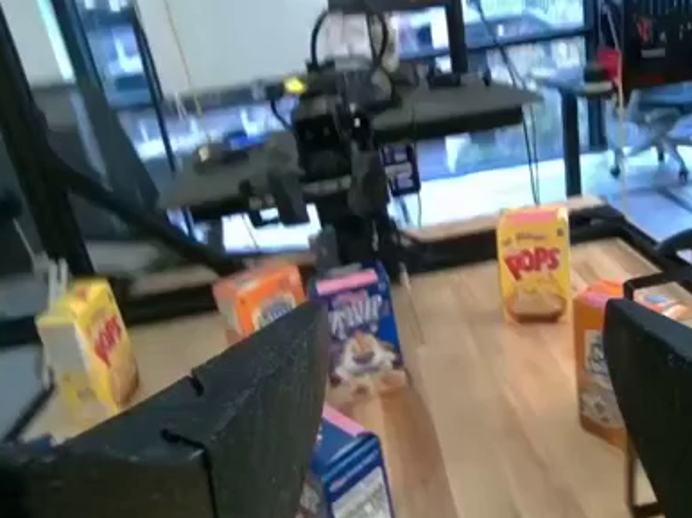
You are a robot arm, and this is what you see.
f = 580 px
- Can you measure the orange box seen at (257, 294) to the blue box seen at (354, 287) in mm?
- approximately 100 millimetres
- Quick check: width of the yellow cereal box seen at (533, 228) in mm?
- approximately 74 millimetres
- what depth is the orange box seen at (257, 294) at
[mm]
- approximately 553 millimetres
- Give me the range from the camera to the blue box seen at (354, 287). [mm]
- approximately 524 millimetres
